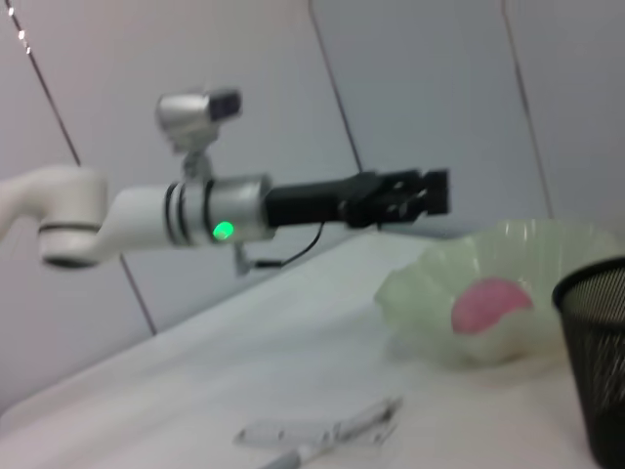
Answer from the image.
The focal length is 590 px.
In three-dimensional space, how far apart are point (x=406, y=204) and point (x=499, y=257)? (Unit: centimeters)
Close to 18.5cm.

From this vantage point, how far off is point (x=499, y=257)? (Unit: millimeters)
Roughly 618mm.

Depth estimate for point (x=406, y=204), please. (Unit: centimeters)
The depth is 48.3cm.

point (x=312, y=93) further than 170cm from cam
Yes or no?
No.

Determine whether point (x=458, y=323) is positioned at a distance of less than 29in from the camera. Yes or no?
Yes.

